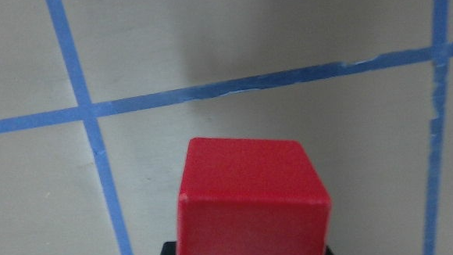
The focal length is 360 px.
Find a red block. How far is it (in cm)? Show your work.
Pixel: (255, 203)
Opposite edges: (177, 223), (326, 228)
Apparent size = √((326 - 177)² + (228 - 223)²) = 149 px
True size ≈ 5.0 cm
Depth = focal length · true size / apparent size = 360 · 5.0 / 149 = 12.1 cm
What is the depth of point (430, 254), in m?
0.290
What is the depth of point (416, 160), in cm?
26.3
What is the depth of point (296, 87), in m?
0.246
